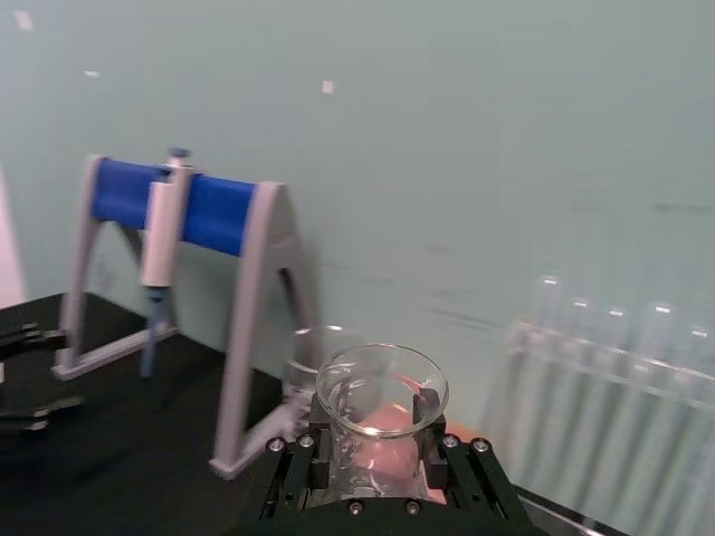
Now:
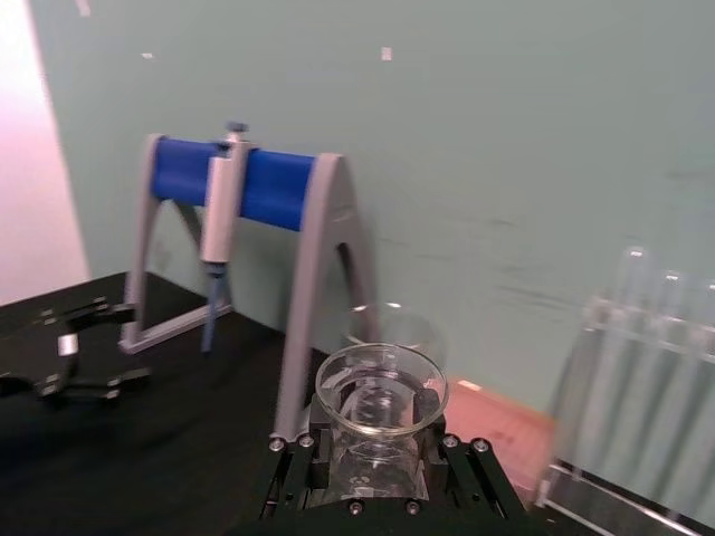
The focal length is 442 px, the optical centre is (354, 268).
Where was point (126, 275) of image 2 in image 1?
[63, 297]
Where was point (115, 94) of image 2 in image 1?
[58, 111]
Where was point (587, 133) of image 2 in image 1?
[507, 170]
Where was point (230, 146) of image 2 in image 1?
[172, 171]
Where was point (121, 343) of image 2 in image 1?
[55, 369]
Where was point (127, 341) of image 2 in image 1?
[63, 366]
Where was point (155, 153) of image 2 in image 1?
[97, 174]
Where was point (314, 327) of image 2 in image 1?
[254, 351]
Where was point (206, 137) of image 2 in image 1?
[148, 161]
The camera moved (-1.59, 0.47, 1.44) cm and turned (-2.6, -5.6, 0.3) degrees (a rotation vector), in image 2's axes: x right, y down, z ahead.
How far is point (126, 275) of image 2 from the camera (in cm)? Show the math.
In image 1: (63, 297)
Lens distortion: small
With the camera's turn undone = (63, 297) rotated by (2.6, 5.6, -0.3) degrees = (122, 277)
Shift in x = 122 − 126 = -4 px, too small to triangulate
Depth by eye ≈ 81.1 cm
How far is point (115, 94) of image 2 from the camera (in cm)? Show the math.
In image 1: (58, 111)
Lens distortion: small
With the camera's turn undone = (58, 111) rotated by (2.6, 5.6, -0.3) degrees = (112, 99)
Shift in y = 99 − 94 = 5 px, too small to triangulate
Depth by eye ≈ 74.0 cm
